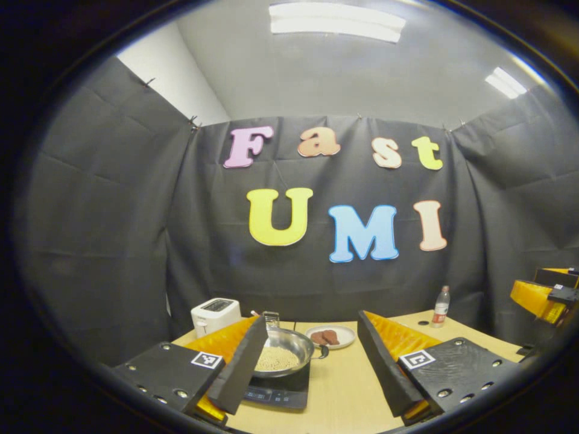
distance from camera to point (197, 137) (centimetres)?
approx. 126.4 centimetres
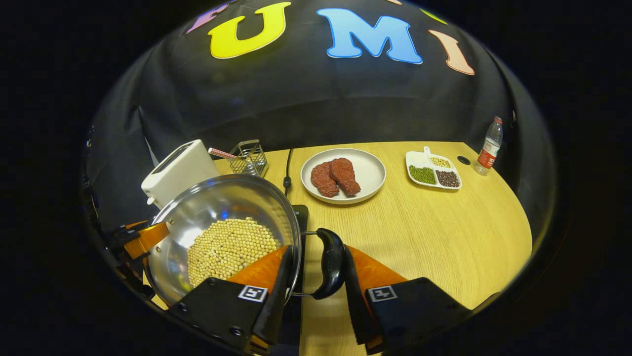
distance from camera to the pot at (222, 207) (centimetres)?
approx. 23.0 centimetres
